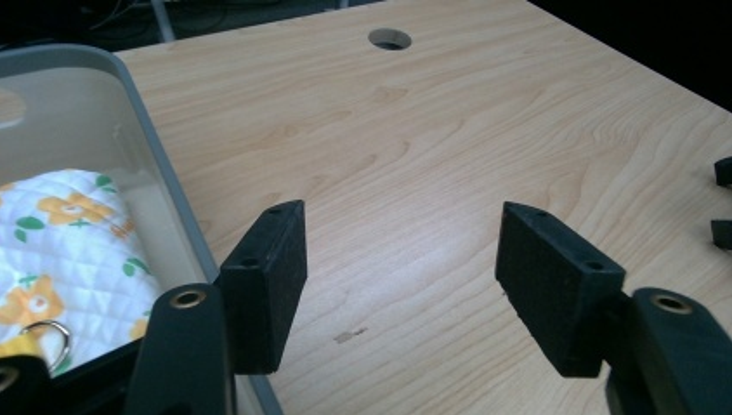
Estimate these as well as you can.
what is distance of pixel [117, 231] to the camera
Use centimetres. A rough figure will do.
Looks like 19 cm.
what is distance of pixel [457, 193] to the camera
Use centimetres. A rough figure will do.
Looks like 29 cm.
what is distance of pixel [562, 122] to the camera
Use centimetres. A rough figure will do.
Looks like 36 cm.
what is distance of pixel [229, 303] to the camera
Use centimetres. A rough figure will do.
Looks like 7 cm.
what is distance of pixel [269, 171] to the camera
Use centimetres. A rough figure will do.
Looks like 28 cm.
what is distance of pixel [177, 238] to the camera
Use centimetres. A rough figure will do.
Looks like 24 cm.
